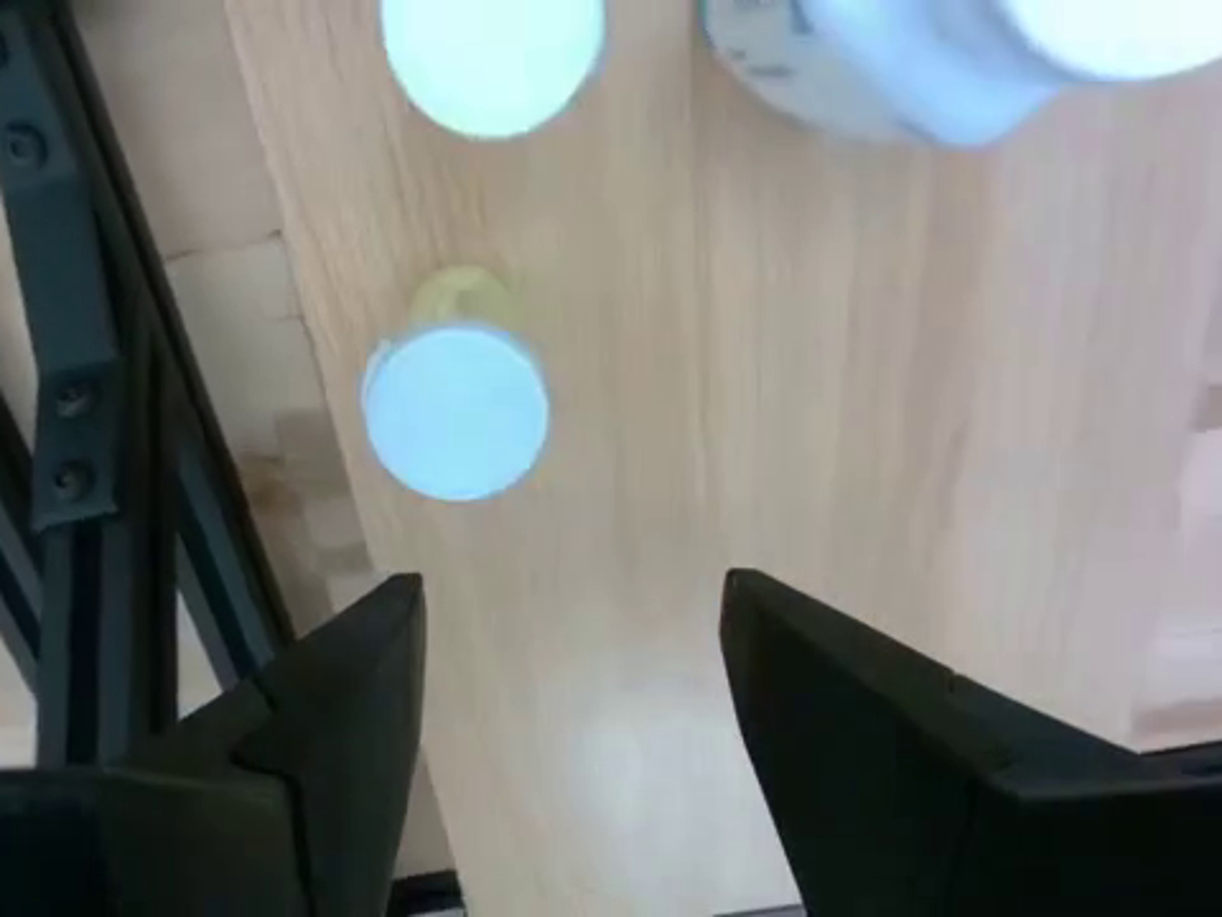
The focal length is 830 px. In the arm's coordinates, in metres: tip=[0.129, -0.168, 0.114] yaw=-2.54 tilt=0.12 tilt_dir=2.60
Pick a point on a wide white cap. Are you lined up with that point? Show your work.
Wide white cap: pixel (1113, 39)
Spot straight below the gripper: (526, 392)
Gap right in the image ≈ 0.050 m
Gap up in the image ≈ 0.068 m
Image right, in the arm's axes = (cos(yaw), sin(yaw)) = (cos(-2.54), sin(-2.54)) = (-0.824, -0.566)
Image up, in the arm's axes = (-sin(yaw), cos(yaw)) = (0.566, -0.824)
Move = gap right × image right + gap up × image up = 0.050 × (-0.824, -0.566) + 0.068 × (0.566, -0.824) = (-0.003, -0.084) m
Goal = tip + move = (0.129, -0.168) + (-0.003, -0.084) = (0.126, -0.252) m
Distance to move = √((-0.003)² + (-0.084)²) = 0.084 m
Lined up (within 0.02 m)? 0.084 ≥ 0.02, so no
